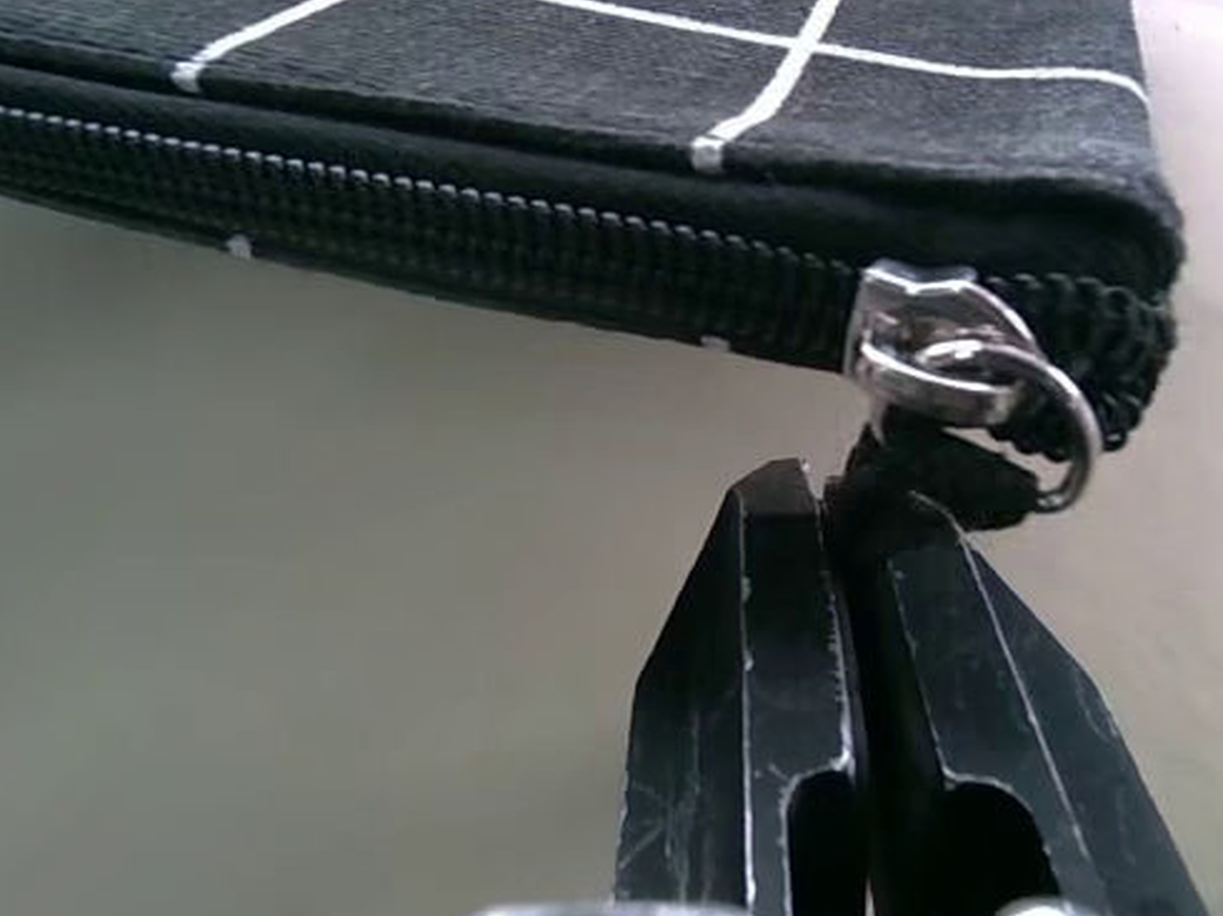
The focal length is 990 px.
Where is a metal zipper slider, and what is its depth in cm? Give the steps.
Pixel: (936, 346)
Opposite edges: (851, 317), (1102, 437)
Span in pixels = sqrt((1102 - 851)**2 + (437 - 317)**2) = 278 px
Actual span ~ 2.1 cm
Distance = focal length * actual span / span in pixels = 990 * 2.1 / 278 = 7.5 cm
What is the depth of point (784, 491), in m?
0.083
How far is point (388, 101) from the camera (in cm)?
8.5
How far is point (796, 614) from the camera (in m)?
0.068
